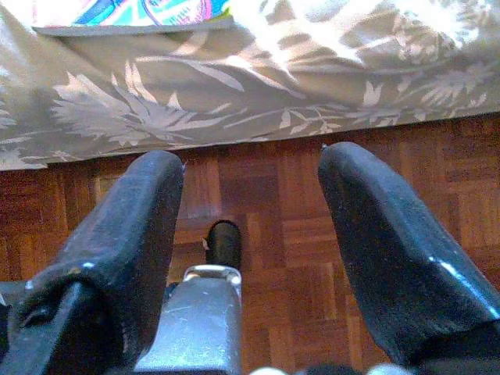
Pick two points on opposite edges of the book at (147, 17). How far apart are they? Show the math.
True size ~ 16.4 cm
Endpoints: (33, 17), (231, 17)
Size in the image = 231 - 33 = 198 px
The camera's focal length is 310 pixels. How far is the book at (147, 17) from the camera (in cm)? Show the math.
Depth = focal length * true size / size in the image = 310 * 16.4 / 198 = 25.7 cm
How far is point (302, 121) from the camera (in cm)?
46.5
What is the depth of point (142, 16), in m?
0.26
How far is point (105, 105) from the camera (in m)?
0.34
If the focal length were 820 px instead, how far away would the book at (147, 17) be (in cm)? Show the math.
Depth = focal length * true size / size in the image = 820 * 16.4 / 198 = 67.9 cm
